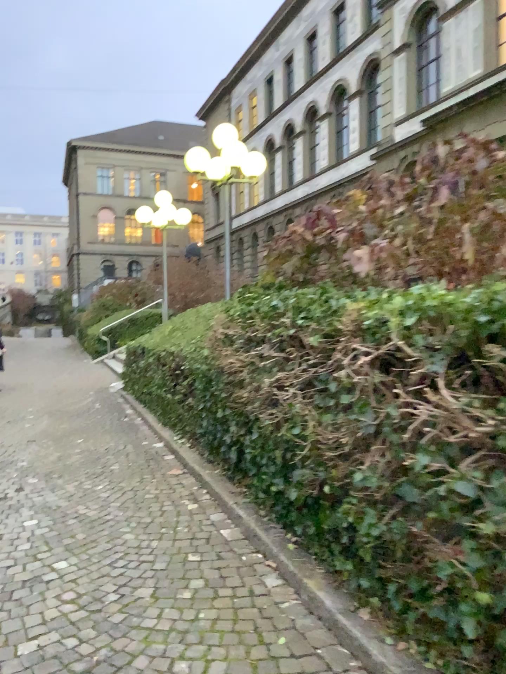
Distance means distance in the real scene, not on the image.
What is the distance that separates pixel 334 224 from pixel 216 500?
87.3 inches

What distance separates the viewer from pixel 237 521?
3.74 metres

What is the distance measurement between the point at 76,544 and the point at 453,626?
238 centimetres

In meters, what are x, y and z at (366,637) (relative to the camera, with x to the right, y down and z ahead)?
(0.48, 1.30, 2.35)

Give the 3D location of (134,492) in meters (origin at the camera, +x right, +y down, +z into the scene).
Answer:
(-0.95, 1.31, 4.49)

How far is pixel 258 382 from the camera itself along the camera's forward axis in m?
4.00

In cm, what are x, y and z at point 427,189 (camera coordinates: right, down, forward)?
(111, -89, 355)

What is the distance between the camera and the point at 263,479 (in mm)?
3676

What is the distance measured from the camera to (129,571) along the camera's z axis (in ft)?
10.3

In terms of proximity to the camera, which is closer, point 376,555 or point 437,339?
point 437,339

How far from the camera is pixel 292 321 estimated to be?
3623 millimetres

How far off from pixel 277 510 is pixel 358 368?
139cm

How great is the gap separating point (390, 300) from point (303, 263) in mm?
1856

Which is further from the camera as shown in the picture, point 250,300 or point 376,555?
point 250,300

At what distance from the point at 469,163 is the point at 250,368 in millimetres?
2038

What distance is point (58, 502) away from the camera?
4301mm

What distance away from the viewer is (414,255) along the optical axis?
3695 millimetres

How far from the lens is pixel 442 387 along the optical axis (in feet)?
7.68

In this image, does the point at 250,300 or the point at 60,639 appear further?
the point at 250,300

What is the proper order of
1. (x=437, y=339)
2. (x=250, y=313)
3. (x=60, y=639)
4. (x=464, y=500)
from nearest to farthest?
(x=464, y=500)
(x=437, y=339)
(x=60, y=639)
(x=250, y=313)

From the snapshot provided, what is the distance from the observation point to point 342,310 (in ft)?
9.88

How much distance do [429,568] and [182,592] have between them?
4.48 ft

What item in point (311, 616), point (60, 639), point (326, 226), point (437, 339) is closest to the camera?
point (437, 339)
